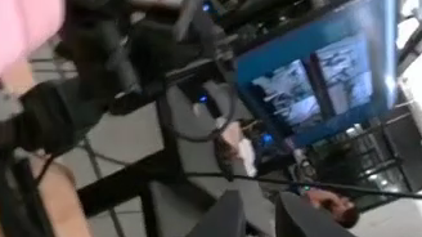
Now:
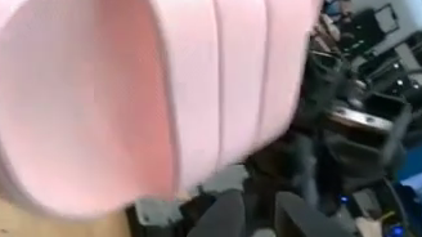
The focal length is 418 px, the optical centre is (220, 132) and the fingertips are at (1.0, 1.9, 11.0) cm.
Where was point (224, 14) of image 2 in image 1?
out of view
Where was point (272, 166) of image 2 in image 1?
[80, 53]
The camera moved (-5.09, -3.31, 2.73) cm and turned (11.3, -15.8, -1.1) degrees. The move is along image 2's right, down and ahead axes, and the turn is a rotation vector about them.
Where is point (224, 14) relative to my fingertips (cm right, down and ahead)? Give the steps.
Match in image 1: out of view, so can't triangulate
Depth ≈ 13.6 cm
Right of the camera = (x - centre x) * depth / focal length = (224 - 220) * 13.6 / 418 = 0.1 cm
Down from the camera = (y - centre y) * depth / focal length = (14 - 132) * 13.6 / 418 = -3.8 cm
Offset = (right, down, depth) - fingertips = (0.1, -3.8, 13.6) - (1.0, 1.9, 11.0) = (-0.9, -5.7, 2.6) cm
Is that point where the fingertips would close? no
